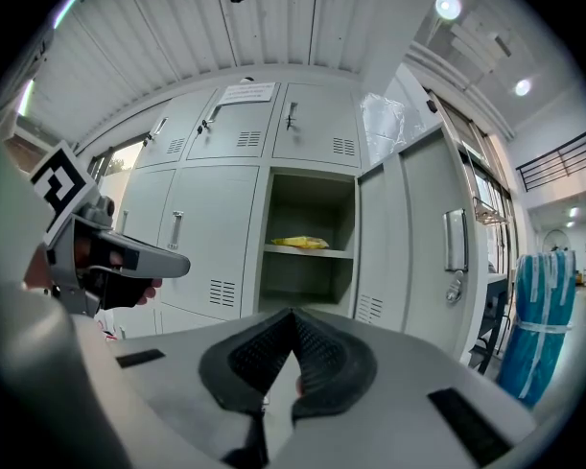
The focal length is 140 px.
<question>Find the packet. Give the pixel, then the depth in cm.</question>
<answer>(x=300, y=243), 38.3 centimetres</answer>
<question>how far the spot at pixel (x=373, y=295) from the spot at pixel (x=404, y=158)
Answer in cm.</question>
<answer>30.0</answer>
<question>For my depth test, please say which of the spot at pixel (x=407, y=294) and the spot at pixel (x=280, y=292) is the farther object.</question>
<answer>spot at pixel (x=280, y=292)</answer>
